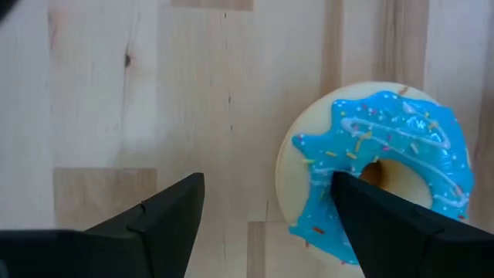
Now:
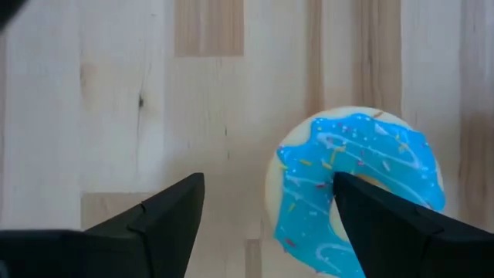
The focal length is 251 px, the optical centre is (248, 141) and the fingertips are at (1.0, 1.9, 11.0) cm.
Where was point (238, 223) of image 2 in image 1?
[241, 204]
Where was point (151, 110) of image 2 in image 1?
[140, 70]
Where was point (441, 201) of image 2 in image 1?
[471, 182]
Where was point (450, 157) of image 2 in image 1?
[469, 135]
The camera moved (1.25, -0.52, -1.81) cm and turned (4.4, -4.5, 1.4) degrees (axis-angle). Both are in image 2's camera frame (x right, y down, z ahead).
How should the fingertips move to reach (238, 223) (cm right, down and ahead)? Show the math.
In image 1: (241, 204)
Lens distortion: small
Corrected for the turn = (241, 204) rotated by (-4.4, 4.5, -1.4) degrees = (263, 225)
Shift in x = 263 - 238 = 25 px
Pixels from centre = 263 - 248 = 15 px
Depth = (focal length × move right - pixels from centre × move ahead) / shift = (251 × 1.25 - 15 × (-1.81)) / 25 = (313.75 - (-27.15)) / 25 = 340.9 / 25 = 13.6 cm
Right of the camera = (x - centre x) × depth / focal length = (238 - 248) × 13.6 / 251 = -0.5 cm
Down from the camera = (y - centre y) × depth / focal length = (223 - 141) × 13.6 / 251 = 4.4 cm
Offset = (right, down, depth) - fingertips = (-0.5, 4.4, 13.6) - (1.0, 1.9, 11.0) = (-1.5, 2.5, 2.6) cm
Between the fingers? no
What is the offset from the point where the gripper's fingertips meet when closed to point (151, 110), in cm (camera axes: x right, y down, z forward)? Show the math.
In image 1: (140, 70)
Lens distortion: small
Corrected for the turn = (140, 70) rotated by (-4.4, 4.5, -1.4) degrees = (163, 94)
Shift in y = 94 - 110 = -16 px
Pixels from centre = 94 - 141 = -47 px
Depth = (focal length × move down - pixels from centre × move ahead) / shift = (251 × (-0.52) - (-47) × (-1.81)) / (-16) = (-130.52 - 85.07) / (-16) = -215.59 / (-16) = 13.5 cm
Right of the camera = (x - centre x) × depth / focal length = (151 - 248) × 13.5 / 251 = -5.2 cm
Down from the camera = (y - centre y) × depth / focal length = (110 - 141) × 13.5 / 251 = -1.7 cm
Offset = (right, down, depth) - fingertips = (-5.2, -1.7, 13.5) - (1.0, 1.9, 11.0) = (-6.2, -3.6, 2.5) cm
Between the fingers? no
